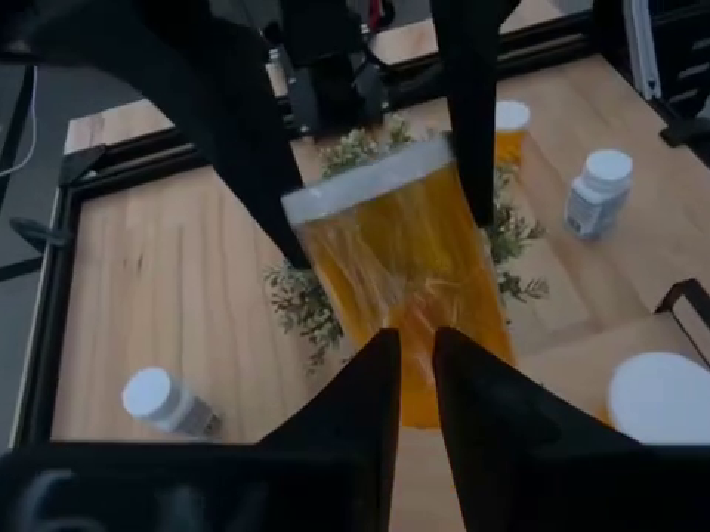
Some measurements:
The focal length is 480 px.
In a Cartesian frame with y pointing up over the image, would subtracting the y of the round white cap located at <669, 401> from the y of the white bottle located at <604, 183> give a negative or positive number?
Answer: positive
Cropping in from just one edge, from which edge, top or bottom, would the white bottle located at <604, 183> survive longer than the round white cap located at <669, 401>?
Answer: bottom
